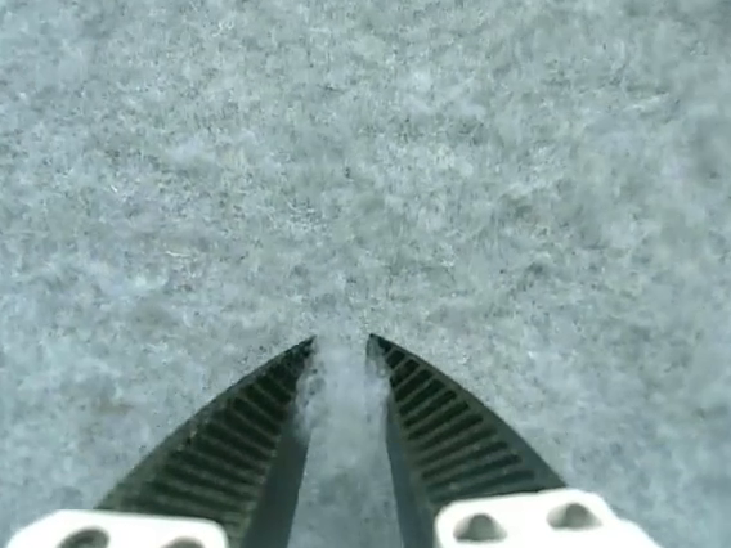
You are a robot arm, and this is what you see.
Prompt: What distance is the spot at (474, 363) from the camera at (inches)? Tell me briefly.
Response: Roughly 5.5 inches.

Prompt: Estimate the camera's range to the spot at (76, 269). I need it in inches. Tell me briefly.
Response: Roughly 5.9 inches.

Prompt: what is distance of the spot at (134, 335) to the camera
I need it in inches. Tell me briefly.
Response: 5.8 inches, roughly.

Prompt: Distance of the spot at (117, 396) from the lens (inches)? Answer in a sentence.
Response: I'd estimate 5.7 inches.

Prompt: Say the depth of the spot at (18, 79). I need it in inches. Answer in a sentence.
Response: It's about 6.3 inches away.

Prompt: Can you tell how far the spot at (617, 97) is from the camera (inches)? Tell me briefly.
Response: 5.9 inches from the camera.

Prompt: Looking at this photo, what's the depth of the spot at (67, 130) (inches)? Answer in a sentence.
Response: I'd estimate 6.2 inches.

